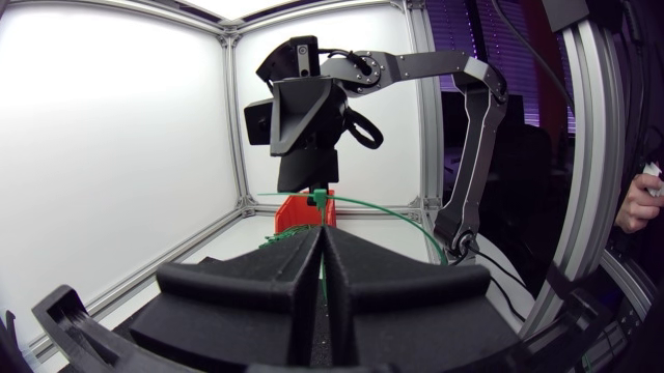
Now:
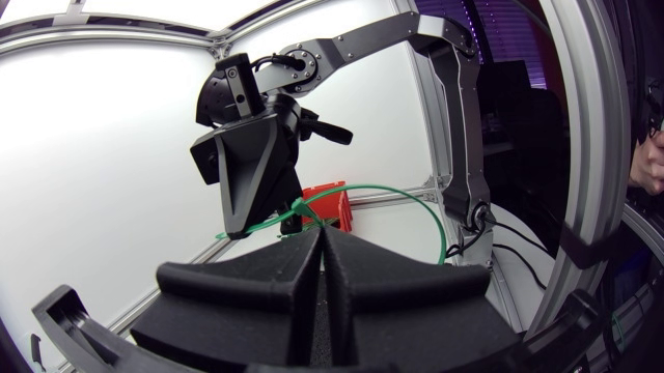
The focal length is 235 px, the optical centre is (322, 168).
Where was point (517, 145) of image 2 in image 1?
[503, 177]
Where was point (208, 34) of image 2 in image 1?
[220, 22]
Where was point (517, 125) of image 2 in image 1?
[505, 158]
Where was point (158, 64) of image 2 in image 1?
[166, 44]
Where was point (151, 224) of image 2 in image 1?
[137, 207]
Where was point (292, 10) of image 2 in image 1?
[307, 13]
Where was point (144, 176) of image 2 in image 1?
[136, 157]
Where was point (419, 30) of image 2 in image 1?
moved
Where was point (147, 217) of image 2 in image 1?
[133, 199]
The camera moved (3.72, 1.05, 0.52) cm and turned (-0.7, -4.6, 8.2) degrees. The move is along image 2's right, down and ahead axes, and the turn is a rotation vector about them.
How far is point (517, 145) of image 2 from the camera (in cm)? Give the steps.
Match in image 1: (503, 177)
Lens distortion: too large to triangulate
Depth by eye ≈ 98.7 cm
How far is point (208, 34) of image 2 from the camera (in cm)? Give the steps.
Match in image 1: (220, 22)
Lens distortion: too large to triangulate
Depth by eye ≈ 73.6 cm
